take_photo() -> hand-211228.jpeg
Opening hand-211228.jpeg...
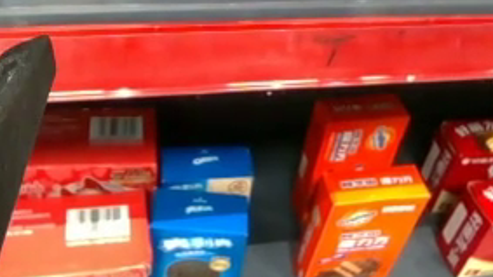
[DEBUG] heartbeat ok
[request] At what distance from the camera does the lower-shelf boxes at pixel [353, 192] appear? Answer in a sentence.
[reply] Measured from the camera, the lower-shelf boxes at pixel [353, 192] are 574 mm away.
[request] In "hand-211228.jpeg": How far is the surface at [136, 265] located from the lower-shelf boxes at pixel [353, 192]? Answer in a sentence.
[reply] The straight-line distance between the surface at [136, 265] and the lower-shelf boxes at pixel [353, 192] is 220 mm.
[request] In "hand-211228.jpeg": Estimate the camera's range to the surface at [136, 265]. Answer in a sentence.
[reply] Seen from the camera, the surface at [136, 265] lies at a depth of 506 mm.
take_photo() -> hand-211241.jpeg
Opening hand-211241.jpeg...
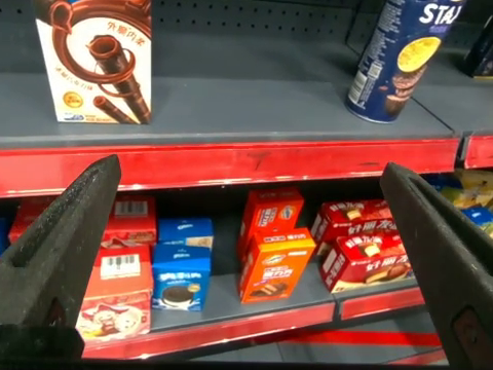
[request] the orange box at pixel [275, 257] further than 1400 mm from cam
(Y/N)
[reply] N
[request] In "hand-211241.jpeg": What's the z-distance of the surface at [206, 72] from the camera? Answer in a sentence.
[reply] Seen from the camera, the surface at [206, 72] lies at a depth of 429 mm.
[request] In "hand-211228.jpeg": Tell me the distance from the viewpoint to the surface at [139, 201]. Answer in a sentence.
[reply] The estimated depth of the surface at [139, 201] from the camera is 552 mm.
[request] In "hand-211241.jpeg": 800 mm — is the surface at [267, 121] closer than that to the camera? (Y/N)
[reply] Y
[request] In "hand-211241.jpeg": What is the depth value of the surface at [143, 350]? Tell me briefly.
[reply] The surface at [143, 350] sits 595 mm from the camera.
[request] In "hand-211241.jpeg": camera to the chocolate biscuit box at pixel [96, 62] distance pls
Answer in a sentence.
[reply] The camera's distance to the chocolate biscuit box at pixel [96, 62] comes out to 268 mm.
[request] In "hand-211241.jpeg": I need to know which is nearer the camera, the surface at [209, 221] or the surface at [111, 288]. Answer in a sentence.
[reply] Comparing the surface at [209, 221] and the surface at [111, 288], the smaller distance from the camera belongs to the surface at [111, 288].
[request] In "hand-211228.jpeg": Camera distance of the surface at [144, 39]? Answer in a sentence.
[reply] The surface at [144, 39] appears at a camera distance of 300 mm.
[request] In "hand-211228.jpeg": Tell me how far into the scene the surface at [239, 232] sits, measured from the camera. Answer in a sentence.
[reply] Seen from the camera, the surface at [239, 232] lies at a depth of 563 mm.
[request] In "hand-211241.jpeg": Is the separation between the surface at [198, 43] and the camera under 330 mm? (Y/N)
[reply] N
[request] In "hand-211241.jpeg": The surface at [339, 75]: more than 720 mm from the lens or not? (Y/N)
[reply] N
